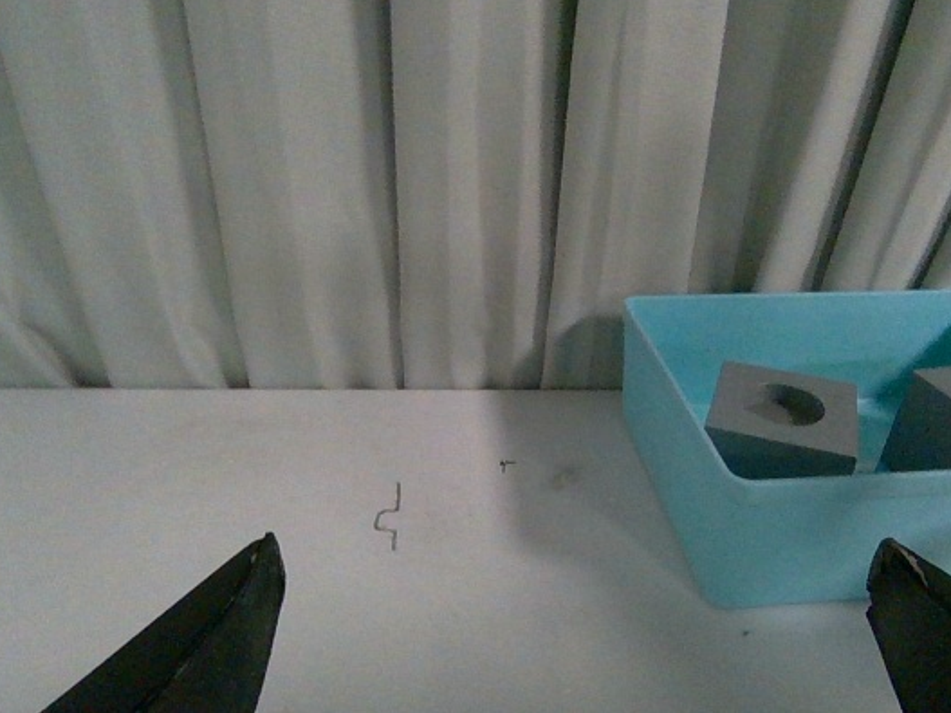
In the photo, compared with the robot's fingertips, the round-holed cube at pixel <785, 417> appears higher.
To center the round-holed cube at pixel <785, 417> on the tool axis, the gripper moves 18 cm to the right and 18 cm down.
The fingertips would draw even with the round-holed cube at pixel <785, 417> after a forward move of 33 cm.
